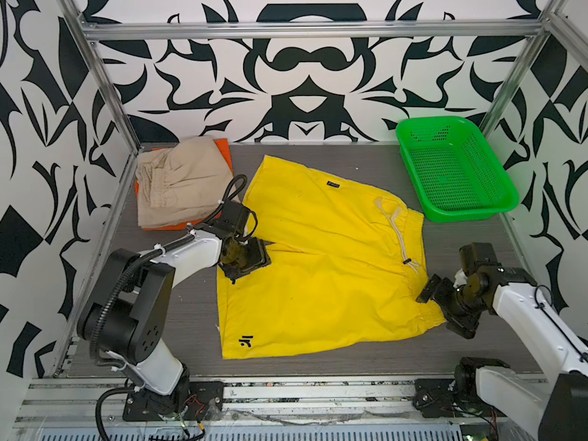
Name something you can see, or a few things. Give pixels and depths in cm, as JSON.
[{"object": "orange shorts", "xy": [223, 143], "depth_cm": 124.2}, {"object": "aluminium frame crossbar", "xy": [229, 29], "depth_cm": 97.1}, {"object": "green plastic basket", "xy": [454, 172], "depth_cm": 116.2}, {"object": "white cable duct", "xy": [420, 436], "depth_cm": 71.6}, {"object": "aluminium base rail", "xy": [42, 404], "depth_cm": 76.6}]
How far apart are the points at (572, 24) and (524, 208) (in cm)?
48.6
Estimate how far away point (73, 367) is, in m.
0.804
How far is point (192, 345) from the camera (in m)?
0.835
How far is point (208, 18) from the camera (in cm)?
95.4
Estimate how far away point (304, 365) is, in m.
0.802
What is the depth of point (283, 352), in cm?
79.9
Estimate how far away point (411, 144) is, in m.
1.213
